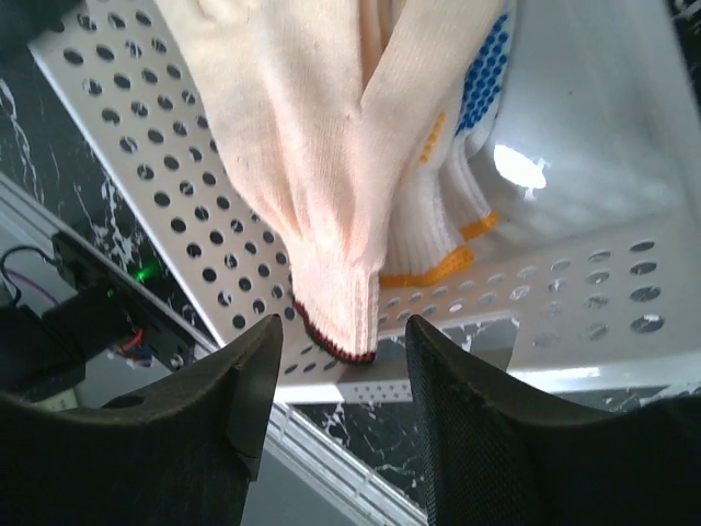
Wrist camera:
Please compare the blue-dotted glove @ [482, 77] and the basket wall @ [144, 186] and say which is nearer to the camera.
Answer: blue-dotted glove
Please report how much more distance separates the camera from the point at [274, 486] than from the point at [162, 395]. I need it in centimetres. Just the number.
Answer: 41.0
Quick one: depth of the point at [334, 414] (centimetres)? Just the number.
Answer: 35.7
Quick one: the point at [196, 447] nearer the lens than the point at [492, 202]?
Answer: Yes.
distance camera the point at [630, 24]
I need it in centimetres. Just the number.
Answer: 14.9
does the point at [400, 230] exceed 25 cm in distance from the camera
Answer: No.
